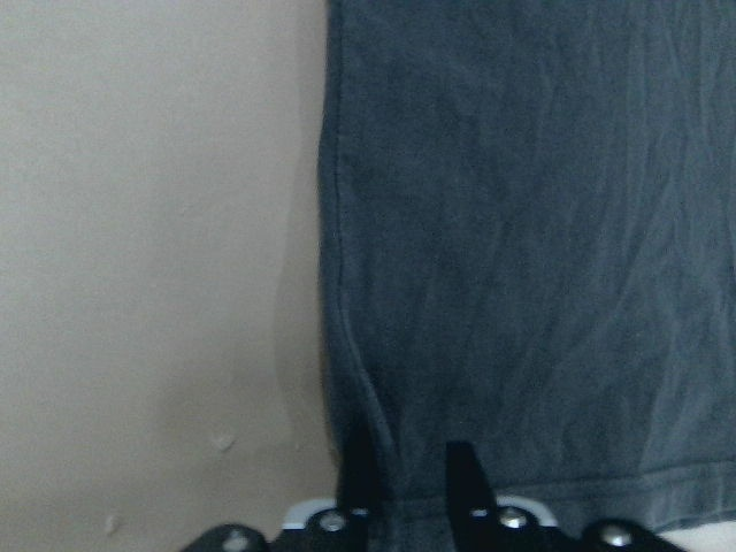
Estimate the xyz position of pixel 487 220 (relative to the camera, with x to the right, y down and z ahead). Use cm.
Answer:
(4.4, -2.2, 19.8)

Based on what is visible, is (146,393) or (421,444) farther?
(421,444)

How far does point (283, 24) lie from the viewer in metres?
0.169

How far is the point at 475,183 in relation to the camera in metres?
0.198

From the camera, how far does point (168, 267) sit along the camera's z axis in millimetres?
151

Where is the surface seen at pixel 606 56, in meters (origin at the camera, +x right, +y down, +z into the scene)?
(0.103, -0.096, 0.230)

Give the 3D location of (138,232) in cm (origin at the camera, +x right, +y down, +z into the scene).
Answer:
(-6.4, -1.3, 14.8)

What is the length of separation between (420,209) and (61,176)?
10.9cm

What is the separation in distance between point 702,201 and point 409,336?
0.167 meters

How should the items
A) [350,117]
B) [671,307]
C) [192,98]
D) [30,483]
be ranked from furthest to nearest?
[671,307], [350,117], [192,98], [30,483]

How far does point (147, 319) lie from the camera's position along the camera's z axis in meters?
0.148

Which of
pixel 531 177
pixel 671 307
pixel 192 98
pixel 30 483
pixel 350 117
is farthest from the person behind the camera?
pixel 671 307

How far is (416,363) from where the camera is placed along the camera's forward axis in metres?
0.178

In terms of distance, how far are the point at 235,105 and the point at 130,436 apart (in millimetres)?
99

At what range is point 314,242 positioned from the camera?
17.1 cm

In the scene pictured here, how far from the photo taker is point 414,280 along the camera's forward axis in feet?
0.599

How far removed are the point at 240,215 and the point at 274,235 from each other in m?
0.012

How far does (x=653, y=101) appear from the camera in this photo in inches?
9.51

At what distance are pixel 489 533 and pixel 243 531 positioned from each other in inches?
1.95

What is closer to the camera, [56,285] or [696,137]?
[56,285]

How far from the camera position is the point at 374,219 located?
180 millimetres

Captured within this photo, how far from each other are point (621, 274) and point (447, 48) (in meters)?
0.116

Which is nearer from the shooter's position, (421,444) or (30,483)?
(30,483)
